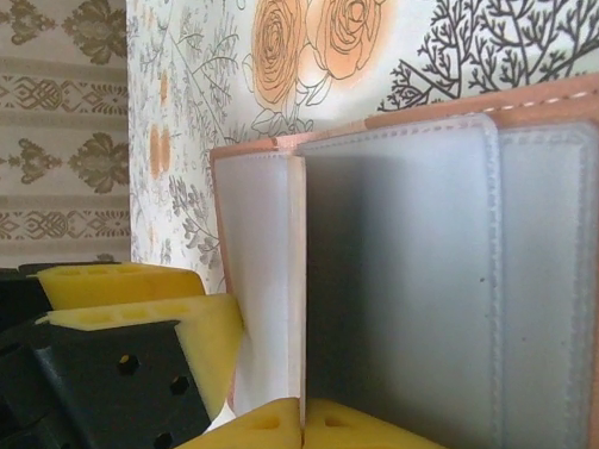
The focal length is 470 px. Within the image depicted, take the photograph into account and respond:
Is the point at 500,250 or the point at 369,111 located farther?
the point at 369,111

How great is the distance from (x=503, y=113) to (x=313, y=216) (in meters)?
0.058

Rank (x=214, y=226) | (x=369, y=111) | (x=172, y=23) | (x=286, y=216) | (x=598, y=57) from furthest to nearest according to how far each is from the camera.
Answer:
(x=172, y=23) > (x=214, y=226) > (x=286, y=216) > (x=369, y=111) > (x=598, y=57)

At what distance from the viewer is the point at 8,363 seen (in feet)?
0.371

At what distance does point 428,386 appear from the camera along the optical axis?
0.087m

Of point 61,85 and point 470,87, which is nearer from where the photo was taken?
point 470,87

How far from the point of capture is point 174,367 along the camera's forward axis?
134 mm

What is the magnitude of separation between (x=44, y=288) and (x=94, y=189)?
39.3 centimetres

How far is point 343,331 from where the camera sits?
0.367ft

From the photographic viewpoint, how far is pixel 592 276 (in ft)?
0.196

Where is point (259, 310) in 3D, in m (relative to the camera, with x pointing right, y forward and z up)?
(-0.013, 0.149, -0.028)

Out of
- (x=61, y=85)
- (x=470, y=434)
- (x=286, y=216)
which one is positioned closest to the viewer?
(x=470, y=434)

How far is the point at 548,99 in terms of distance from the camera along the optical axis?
6.3cm

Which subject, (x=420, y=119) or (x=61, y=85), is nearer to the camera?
(x=420, y=119)

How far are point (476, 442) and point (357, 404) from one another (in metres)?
0.035

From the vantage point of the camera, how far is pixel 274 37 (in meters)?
0.143

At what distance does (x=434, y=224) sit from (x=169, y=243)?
0.799 feet

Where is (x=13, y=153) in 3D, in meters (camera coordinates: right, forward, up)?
(-0.301, 0.486, 0.075)

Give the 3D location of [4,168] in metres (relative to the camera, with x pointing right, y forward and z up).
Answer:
(-0.310, 0.485, 0.059)

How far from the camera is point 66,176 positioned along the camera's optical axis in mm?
514

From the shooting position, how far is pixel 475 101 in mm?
73

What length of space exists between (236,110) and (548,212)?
133 millimetres

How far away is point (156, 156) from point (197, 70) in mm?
118
